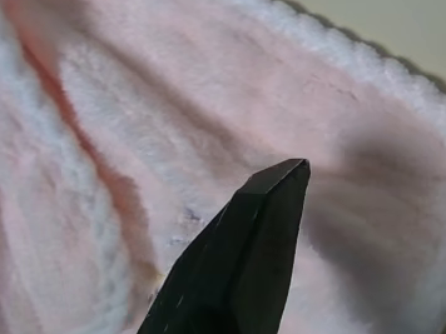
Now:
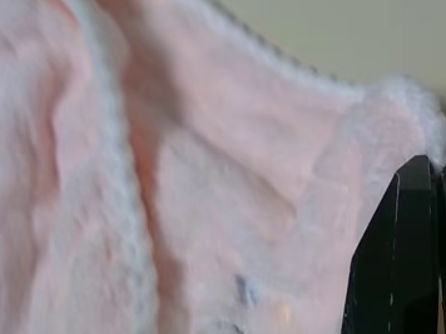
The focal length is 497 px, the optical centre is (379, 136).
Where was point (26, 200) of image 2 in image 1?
out of view
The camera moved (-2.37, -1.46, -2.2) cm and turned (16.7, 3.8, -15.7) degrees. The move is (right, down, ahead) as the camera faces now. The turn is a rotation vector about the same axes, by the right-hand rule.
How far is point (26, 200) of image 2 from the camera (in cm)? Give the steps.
Same point in image 1: out of view, so can't triangulate
Depth ≈ 17.2 cm
